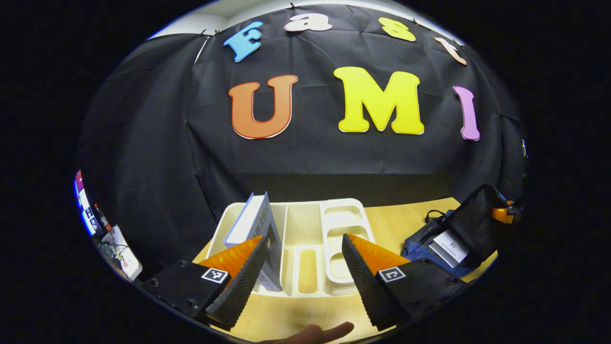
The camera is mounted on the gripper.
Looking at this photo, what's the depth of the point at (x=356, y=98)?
18.2 inches.

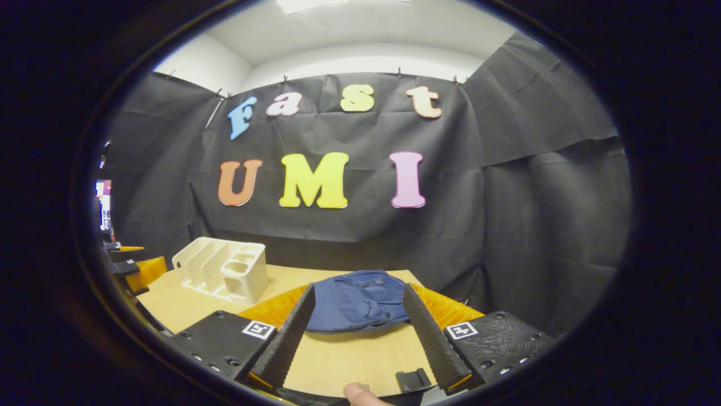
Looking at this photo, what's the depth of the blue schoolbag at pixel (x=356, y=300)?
18.2 inches.

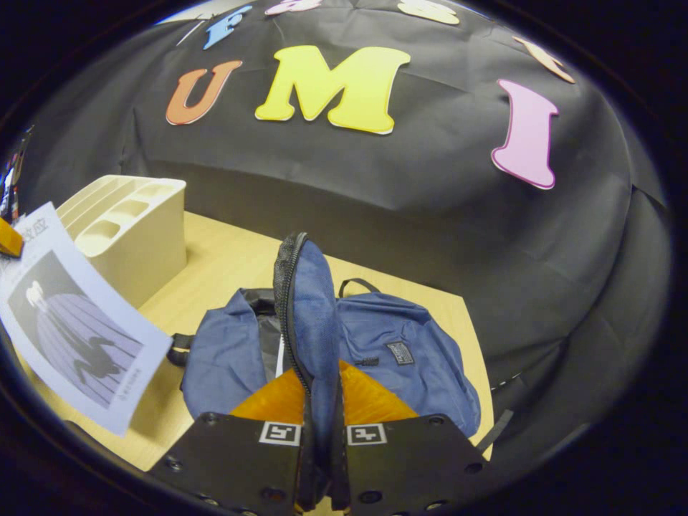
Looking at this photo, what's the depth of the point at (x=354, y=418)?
3.0 inches.

